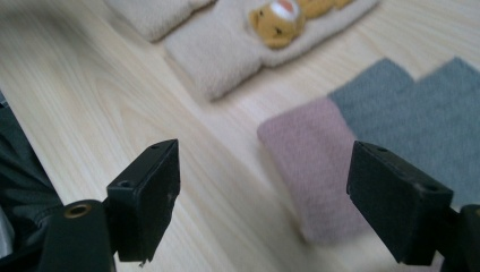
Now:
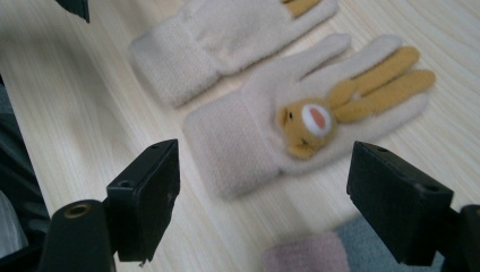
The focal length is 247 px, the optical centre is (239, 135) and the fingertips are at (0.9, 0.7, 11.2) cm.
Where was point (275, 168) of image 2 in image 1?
[256, 57]
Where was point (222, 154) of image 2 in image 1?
[203, 56]
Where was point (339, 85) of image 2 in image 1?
out of view
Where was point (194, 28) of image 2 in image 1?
out of view
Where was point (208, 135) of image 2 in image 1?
[188, 46]
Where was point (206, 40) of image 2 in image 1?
out of view
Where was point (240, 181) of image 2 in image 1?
[226, 74]
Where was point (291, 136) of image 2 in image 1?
[265, 30]
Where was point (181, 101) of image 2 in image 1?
[159, 32]
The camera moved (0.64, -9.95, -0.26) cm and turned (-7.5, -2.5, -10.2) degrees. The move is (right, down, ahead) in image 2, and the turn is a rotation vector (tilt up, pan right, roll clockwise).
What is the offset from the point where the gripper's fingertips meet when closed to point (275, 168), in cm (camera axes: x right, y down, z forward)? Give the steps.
Match in image 1: (256, 57)
Lens distortion: small
Without the rotation = (256, 57) rotated by (7.5, 2.5, 10.2) degrees = (285, 25)
Parallax in y = 25 − 168 = -143 px
Pixels from centre = 25 − 135 = -110 px
Depth = (focal length × move down − pixels from centre × move ahead) / parallax = (247 × (-9.95) − (-110) × (-0.26)) / (-143) = (-2457.65 − 28.6) / (-143) = -2486.25 / (-143) = 17.4 cm
Right of the camera = (x − centre x) × depth / focal length = (275 − 239) × 17.4 / 247 = 2.5 cm
Down from the camera = (y − centre y) × depth / focal length = (168 − 135) × 17.4 / 247 = 2.3 cm
Offset = (right, down, depth) − fingertips = (2.5, 2.3, 17.4) − (0.9, 0.7, 11.2) = (1.6, 1.6, 6.2) cm
Would closing now pinch that exact spot? no
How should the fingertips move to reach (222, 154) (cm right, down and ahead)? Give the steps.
Match in image 1: (203, 56)
Lens distortion: small
Without the rotation = (203, 56) rotated by (7.5, 2.5, 10.2) degrees = (230, 15)
Parallax in y = 15 − 154 = -139 px
Pixels from centre = 15 − 135 = -120 px
Depth = (focal length × move down − pixels from centre × move ahead) / parallax = (247 × (-9.95) − (-120) × (-0.26)) / (-139) = (-2457.65 − 31.2) / (-139) = -2488.85 / (-139) = 17.9 cm
Right of the camera = (x − centre x) × depth / focal length = (222 − 239) × 17.9 / 247 = -1.2 cm
Down from the camera = (y − centre y) × depth / focal length = (154 − 135) × 17.9 / 247 = 1.4 cm
Offset = (right, down, depth) − fingertips = (-1.2, 1.4, 17.9) − (0.9, 0.7, 11.2) = (-2.1, 0.7, 6.7) cm
Would closing now pinch that exact spot? no
